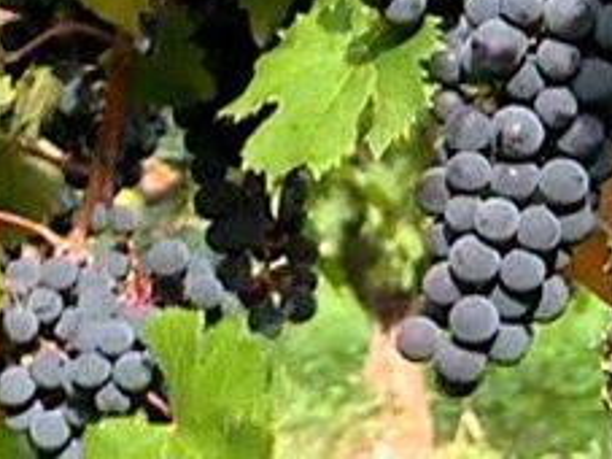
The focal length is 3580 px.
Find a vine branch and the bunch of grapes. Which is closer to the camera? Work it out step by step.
Vine branch: pixel (109, 133), depth ~ 137.9 cm
Bunch of grapes: pixel (559, 9), depth ~ 106.1 cm
Depths: 106.1 < 137.9
Closer: bunch of grapes
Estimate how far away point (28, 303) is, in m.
1.303
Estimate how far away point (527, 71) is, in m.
1.068
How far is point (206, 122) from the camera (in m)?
1.363
